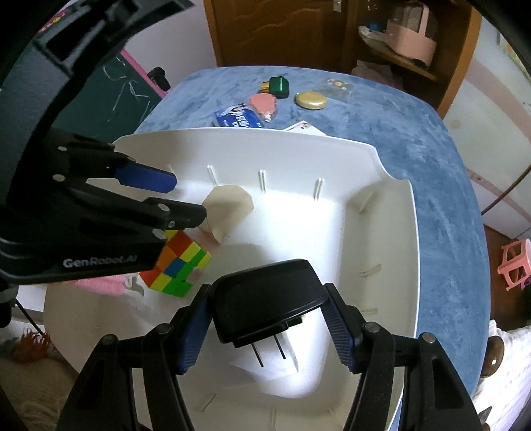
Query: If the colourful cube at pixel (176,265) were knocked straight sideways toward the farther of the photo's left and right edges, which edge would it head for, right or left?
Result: right
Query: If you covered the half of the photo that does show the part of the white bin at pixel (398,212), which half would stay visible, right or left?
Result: left
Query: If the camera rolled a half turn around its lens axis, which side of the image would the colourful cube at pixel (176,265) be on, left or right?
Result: right
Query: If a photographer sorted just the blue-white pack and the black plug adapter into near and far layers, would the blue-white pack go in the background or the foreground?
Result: the background
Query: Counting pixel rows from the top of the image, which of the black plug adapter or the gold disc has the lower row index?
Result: the gold disc
